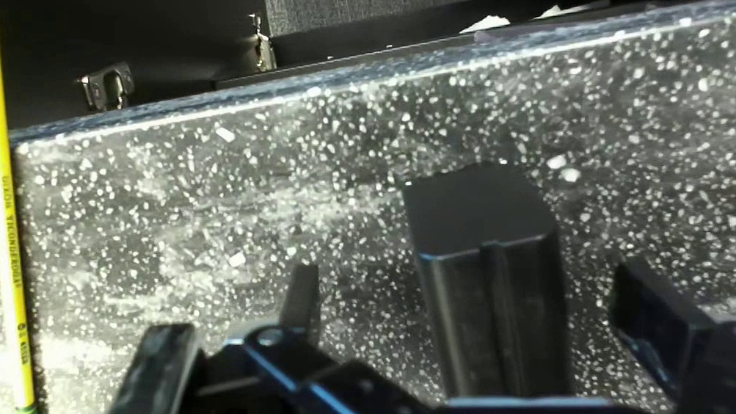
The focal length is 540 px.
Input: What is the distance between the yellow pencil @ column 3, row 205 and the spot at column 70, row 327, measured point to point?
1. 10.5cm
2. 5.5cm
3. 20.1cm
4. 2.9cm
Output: 2
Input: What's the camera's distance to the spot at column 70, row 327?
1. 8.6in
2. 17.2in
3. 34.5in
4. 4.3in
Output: 1
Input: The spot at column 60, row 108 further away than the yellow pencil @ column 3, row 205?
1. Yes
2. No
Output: 1
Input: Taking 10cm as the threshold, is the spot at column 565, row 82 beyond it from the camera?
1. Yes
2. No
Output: 1
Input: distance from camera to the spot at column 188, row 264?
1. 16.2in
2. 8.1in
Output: 2
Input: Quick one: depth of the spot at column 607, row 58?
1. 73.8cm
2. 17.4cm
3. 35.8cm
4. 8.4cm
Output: 2
